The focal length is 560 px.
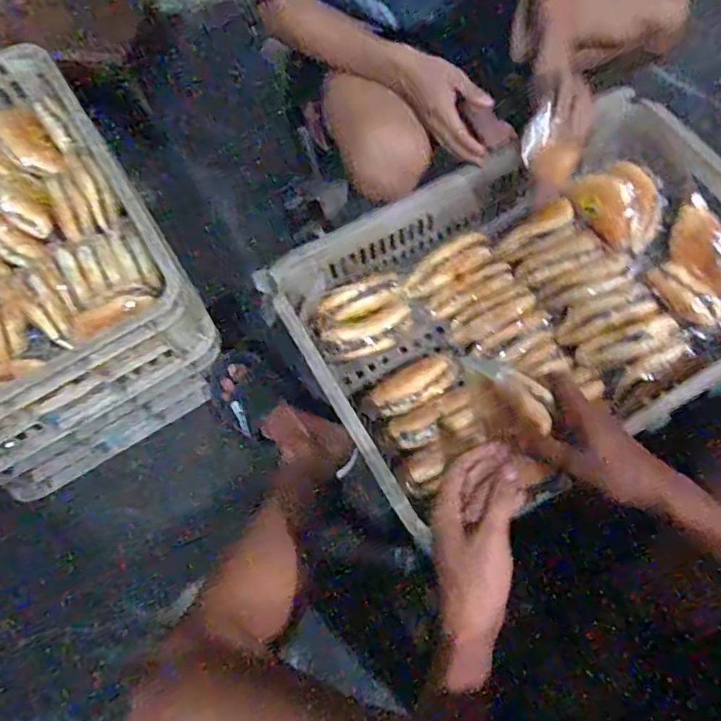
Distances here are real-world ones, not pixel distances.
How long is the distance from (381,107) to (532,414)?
49.1cm

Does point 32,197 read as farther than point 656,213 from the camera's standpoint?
Yes

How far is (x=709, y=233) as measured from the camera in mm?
753

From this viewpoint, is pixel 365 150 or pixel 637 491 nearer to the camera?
pixel 637 491

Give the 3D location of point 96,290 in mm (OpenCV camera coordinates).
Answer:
(-381, -100, 869)

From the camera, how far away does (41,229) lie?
3.116 feet

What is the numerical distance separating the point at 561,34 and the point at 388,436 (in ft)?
2.106

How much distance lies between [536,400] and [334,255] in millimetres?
406

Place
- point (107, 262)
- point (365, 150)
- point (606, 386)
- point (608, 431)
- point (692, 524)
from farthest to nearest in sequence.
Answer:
point (107, 262)
point (365, 150)
point (606, 386)
point (608, 431)
point (692, 524)

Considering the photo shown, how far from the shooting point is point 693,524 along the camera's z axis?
15.93 inches

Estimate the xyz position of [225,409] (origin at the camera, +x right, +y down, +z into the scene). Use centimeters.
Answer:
(-21.4, 7.9, 92.6)

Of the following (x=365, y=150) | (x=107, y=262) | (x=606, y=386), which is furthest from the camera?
(x=107, y=262)

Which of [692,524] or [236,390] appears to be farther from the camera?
[236,390]

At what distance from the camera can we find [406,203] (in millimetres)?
800

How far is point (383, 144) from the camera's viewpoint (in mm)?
782

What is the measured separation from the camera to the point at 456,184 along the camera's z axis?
2.585ft

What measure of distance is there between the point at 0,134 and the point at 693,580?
1.186 metres

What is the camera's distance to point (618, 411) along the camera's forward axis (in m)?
0.699

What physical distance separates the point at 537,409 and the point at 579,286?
0.346 m

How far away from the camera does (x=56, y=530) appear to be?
34.64 inches

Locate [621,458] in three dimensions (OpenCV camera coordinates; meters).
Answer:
(0.216, 0.081, 0.444)

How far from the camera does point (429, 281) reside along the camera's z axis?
0.791 m

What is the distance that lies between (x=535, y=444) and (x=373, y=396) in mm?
318
